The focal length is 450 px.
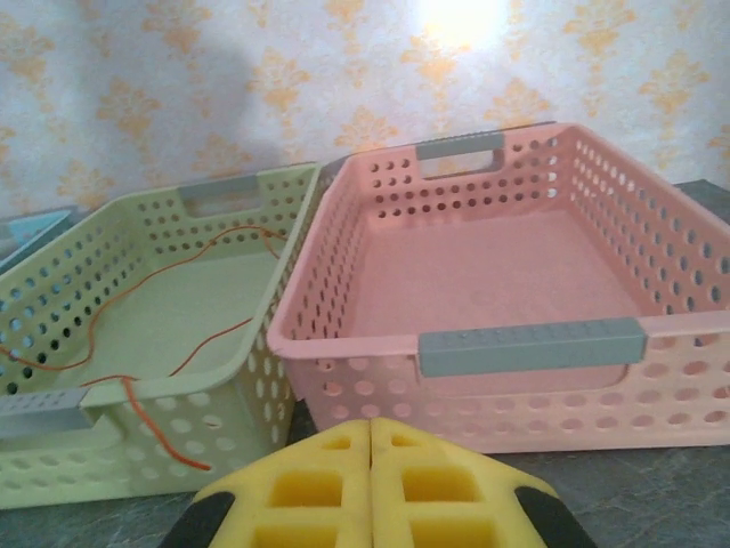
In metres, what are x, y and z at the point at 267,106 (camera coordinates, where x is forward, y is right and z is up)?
(0.409, -0.094, 0.151)

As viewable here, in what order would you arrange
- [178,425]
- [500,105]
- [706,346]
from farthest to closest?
[500,105]
[178,425]
[706,346]

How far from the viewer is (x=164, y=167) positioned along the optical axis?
0.435 m

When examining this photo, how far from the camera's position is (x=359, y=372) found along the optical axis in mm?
182

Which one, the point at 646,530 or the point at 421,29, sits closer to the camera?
the point at 646,530

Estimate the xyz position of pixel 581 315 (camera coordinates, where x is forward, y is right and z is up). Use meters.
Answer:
(0.288, 0.137, -0.029)

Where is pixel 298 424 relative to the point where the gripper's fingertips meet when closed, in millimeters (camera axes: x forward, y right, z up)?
(158, -41, -52)

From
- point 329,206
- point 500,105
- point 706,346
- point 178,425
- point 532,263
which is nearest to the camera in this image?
point 706,346

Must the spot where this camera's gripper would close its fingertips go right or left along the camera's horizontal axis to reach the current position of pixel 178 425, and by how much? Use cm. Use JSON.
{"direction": "left", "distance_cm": 8.0}

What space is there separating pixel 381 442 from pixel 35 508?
0.254m

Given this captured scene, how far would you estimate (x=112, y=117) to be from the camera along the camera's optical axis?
0.411 m

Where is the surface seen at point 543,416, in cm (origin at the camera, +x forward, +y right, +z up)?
(19.3, 7.6, -6.3)

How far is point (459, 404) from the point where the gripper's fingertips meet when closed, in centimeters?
10.9

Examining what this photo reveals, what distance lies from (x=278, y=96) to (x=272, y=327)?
11.12 inches

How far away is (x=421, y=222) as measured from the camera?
0.439 meters

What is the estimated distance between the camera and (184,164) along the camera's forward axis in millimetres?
434

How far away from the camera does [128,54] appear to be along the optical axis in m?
0.387

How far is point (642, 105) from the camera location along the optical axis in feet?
1.355

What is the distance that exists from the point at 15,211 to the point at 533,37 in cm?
53.1

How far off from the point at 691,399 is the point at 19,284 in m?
0.404

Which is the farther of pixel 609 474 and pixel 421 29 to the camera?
pixel 421 29

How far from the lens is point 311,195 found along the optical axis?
33.8 centimetres

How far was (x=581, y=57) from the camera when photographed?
0.392 meters

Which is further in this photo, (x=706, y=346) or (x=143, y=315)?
(x=143, y=315)

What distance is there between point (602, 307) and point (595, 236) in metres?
0.084

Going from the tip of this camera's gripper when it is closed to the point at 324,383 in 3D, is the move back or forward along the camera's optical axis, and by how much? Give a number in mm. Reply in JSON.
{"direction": "forward", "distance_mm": 97}

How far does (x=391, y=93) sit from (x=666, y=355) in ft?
1.054
